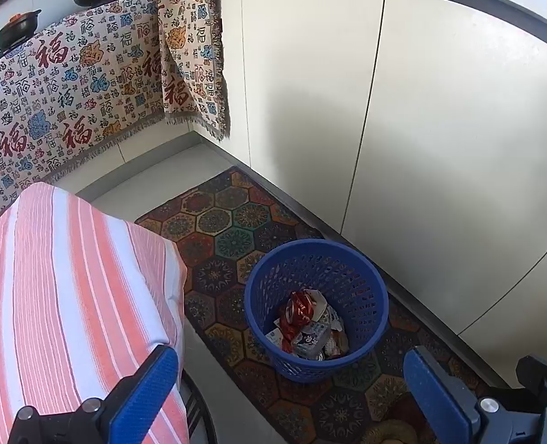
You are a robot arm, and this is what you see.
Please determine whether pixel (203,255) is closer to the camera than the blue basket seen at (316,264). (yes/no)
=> no
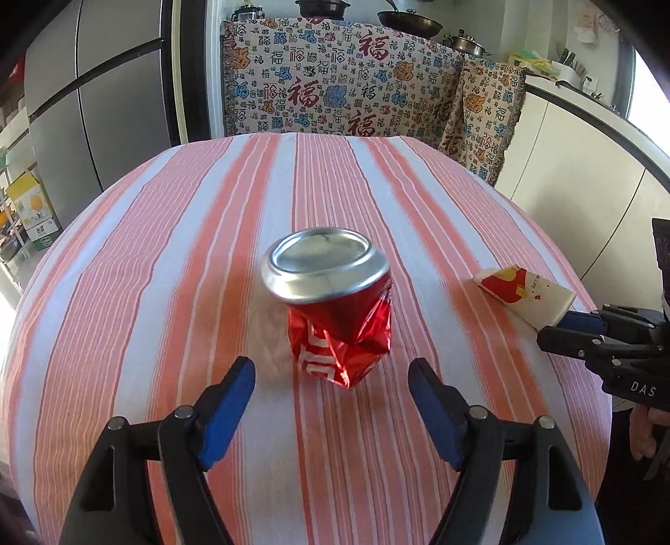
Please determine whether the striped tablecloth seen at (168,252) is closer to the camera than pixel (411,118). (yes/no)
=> yes
